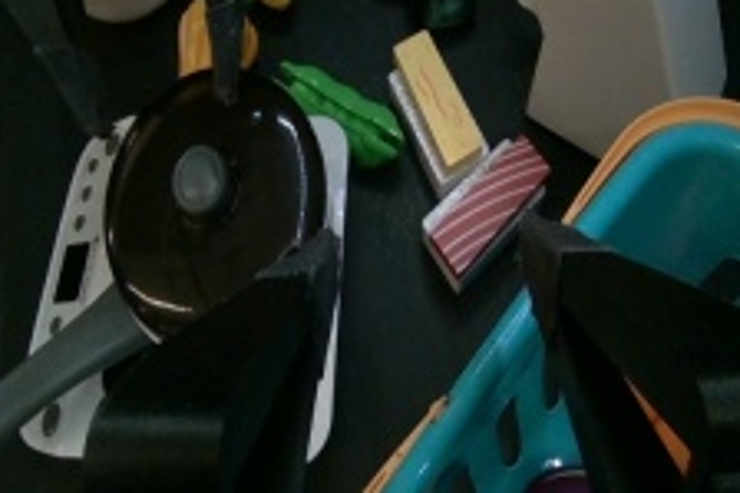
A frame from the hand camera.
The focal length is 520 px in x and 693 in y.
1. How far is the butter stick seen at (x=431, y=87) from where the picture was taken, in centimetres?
35 centimetres.
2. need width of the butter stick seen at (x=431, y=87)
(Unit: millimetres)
25 millimetres.
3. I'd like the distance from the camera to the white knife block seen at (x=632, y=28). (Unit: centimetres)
27 centimetres.
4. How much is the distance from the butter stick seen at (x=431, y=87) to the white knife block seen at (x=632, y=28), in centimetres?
13 centimetres.
